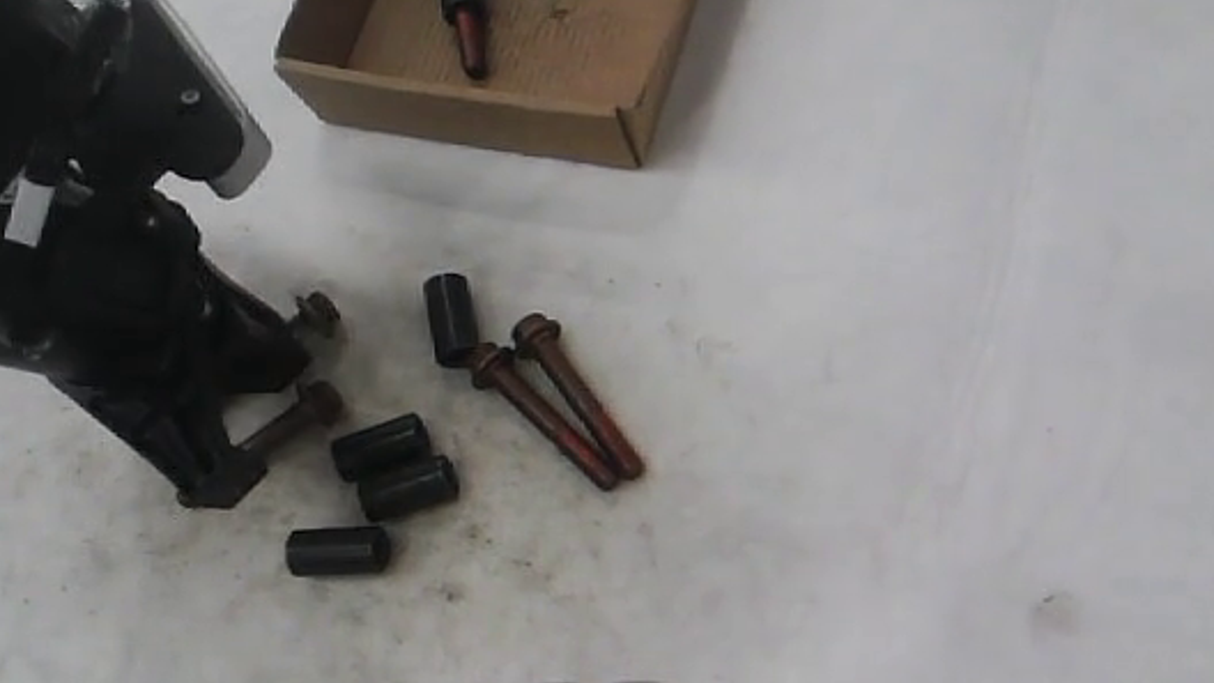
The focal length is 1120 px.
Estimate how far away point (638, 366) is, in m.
0.426
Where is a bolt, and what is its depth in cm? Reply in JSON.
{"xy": [539, 332], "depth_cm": 42.6}
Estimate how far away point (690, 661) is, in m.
0.386
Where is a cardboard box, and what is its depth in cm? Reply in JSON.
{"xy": [589, 26], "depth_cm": 47.9}
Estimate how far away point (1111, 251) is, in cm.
39.9
